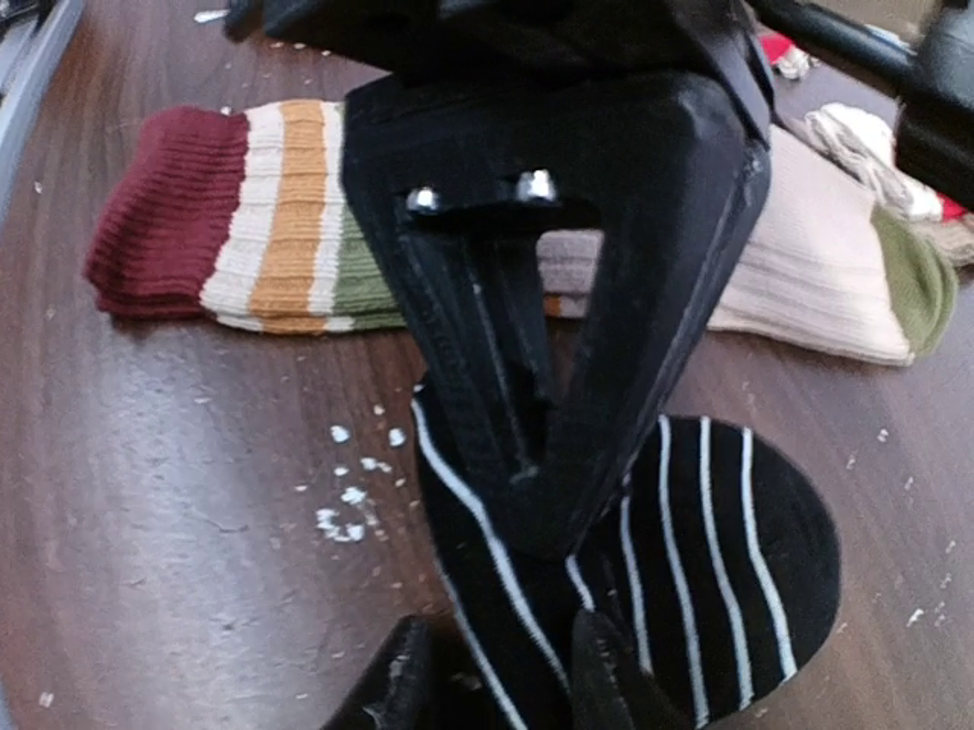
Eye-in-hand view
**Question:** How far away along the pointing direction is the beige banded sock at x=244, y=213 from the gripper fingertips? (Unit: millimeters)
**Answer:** Around 70 millimeters.

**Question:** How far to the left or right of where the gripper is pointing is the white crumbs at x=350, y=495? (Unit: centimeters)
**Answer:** Left: 3.3 centimeters.

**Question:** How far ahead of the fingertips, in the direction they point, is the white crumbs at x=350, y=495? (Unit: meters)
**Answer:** Around 0.025 meters.

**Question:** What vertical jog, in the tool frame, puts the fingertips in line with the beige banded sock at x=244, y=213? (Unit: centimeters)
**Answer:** Up: 7.4 centimeters.

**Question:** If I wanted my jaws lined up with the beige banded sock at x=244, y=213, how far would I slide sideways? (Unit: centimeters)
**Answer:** Left: 7.1 centimeters.

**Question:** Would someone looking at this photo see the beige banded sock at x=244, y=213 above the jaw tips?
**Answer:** Yes.

